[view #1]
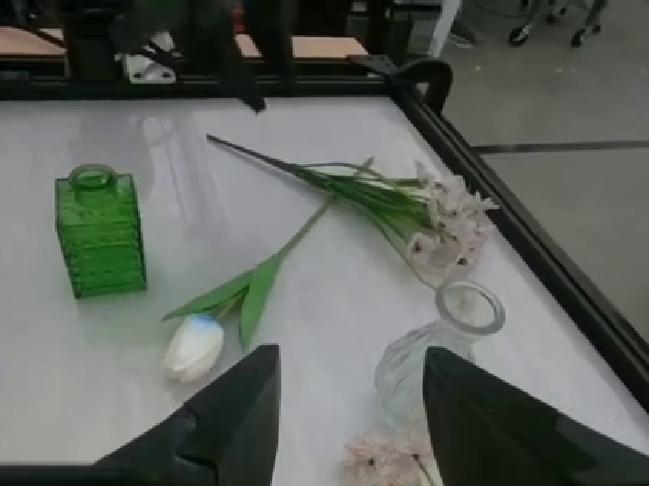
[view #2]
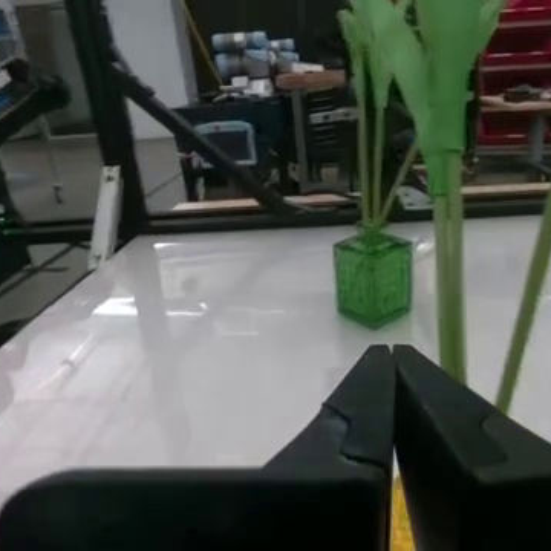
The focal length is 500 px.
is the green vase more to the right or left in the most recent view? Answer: Right
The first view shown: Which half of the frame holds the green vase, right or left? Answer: Left
